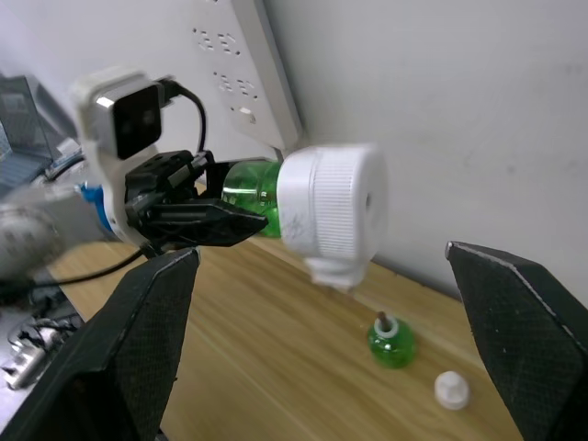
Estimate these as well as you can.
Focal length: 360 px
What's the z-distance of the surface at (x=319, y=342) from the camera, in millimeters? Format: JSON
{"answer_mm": 377}
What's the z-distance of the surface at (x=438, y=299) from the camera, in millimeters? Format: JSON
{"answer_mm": 374}
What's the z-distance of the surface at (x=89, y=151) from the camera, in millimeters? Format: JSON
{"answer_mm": 215}
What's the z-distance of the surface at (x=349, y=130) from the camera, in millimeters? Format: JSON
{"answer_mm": 341}
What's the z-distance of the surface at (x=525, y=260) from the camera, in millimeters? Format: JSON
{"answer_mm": 79}
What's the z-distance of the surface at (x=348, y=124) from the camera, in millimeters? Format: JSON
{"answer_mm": 336}
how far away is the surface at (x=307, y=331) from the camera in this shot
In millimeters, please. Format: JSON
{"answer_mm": 389}
